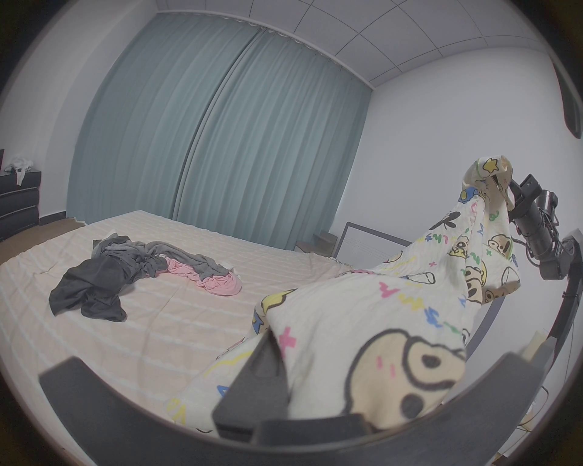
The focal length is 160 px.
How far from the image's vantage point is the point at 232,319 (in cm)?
44.7

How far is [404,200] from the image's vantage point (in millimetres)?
1087

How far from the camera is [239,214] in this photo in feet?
5.02

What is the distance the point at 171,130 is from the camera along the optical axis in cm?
110.0

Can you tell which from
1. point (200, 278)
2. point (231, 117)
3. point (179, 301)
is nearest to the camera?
point (179, 301)

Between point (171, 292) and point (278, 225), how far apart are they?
1.34 m

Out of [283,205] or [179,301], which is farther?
[283,205]

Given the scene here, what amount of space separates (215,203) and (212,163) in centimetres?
38.5

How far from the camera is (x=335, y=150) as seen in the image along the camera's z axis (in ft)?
5.64

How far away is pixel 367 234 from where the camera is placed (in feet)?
4.46

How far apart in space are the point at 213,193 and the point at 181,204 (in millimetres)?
335

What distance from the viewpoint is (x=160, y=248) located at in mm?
519

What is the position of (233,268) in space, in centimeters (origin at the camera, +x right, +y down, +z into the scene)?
(-24.9, 15.7, 65.4)

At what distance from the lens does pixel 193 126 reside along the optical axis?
116.2 cm

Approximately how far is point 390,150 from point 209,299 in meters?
1.86

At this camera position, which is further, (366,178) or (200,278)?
(366,178)

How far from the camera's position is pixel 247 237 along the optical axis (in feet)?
5.29

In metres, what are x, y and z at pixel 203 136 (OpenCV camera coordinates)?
(-0.816, -0.901, 1.216)

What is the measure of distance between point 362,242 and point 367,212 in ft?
1.00

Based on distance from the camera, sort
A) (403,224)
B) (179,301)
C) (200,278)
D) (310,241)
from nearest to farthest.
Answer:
(179,301)
(200,278)
(403,224)
(310,241)

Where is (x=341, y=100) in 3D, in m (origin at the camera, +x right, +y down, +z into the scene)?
(0.640, -1.656, 1.558)

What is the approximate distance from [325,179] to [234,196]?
41.45 inches

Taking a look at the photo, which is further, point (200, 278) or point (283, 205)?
point (283, 205)
